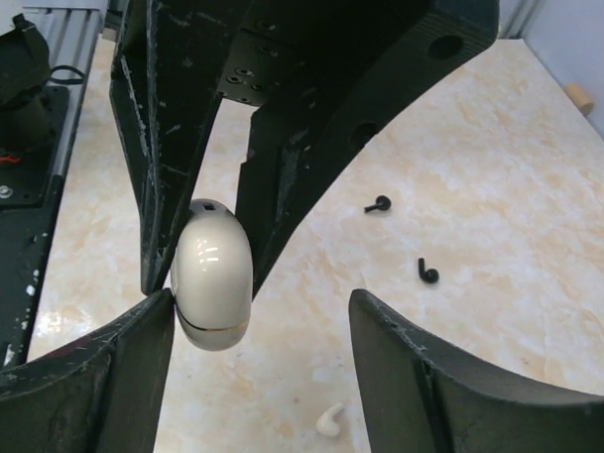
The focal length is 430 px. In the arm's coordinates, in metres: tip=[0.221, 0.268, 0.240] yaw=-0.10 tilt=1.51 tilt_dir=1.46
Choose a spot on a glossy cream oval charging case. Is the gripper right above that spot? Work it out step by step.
Glossy cream oval charging case: at (213, 260)
Going straight down, the gripper lands at: (235, 444)
Error right in the picture: about -0.017 m
Error up in the picture: about -0.004 m
Picture right, in the arm's axes = (cos(yaw), sin(yaw)) = (cos(-0.10), sin(-0.10)) = (0.995, -0.100)
Picture up, in the arm's axes = (-sin(yaw), cos(yaw)) = (0.100, 0.995)
Move = error right * picture right + error up * picture up = -0.017 * (0.995, -0.100) + (-0.004) * (0.100, 0.995) = (-0.017, -0.002) m
Goal = tip + move = (0.221, 0.268) + (-0.017, -0.002) = (0.204, 0.266) m
Distance to move = sqrt((-0.017)^2 + (-0.002)^2) = 0.017 m
Lined up (within 0.02 m)? 0.017 < 0.02, so yes
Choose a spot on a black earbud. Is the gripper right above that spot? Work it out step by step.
Black earbud: at (429, 277)
Going straight down, the gripper lands at: (235, 444)
Error right in the picture: about 0.188 m
Error up in the picture: about 0.154 m
Picture right, in the arm's axes = (cos(yaw), sin(yaw)) = (cos(-0.10), sin(-0.10)) = (0.995, -0.100)
Picture up, in the arm's axes = (-sin(yaw), cos(yaw)) = (0.100, 0.995)
Move = error right * picture right + error up * picture up = 0.188 * (0.995, -0.100) + 0.154 * (0.100, 0.995) = (0.202, 0.134) m
Goal = tip + move = (0.221, 0.268) + (0.202, 0.134) = (0.423, 0.402) m
Distance to move = sqrt(0.202^2 + 0.134^2) = 0.242 m
Lined up (within 0.02 m)? 0.242 >= 0.02, so no
